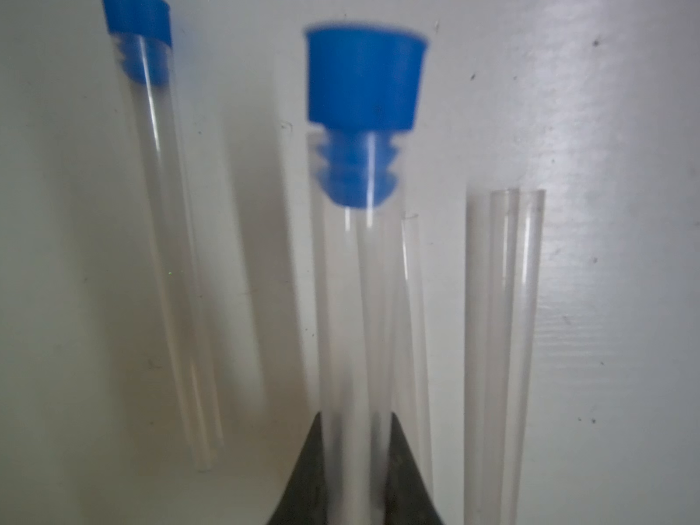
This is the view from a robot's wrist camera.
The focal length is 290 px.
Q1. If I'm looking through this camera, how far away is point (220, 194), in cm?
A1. 10.7

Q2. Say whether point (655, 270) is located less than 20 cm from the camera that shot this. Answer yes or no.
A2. yes

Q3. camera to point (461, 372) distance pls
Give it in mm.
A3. 115

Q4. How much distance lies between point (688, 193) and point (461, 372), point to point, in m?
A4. 0.093

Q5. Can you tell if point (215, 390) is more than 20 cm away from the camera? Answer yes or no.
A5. no

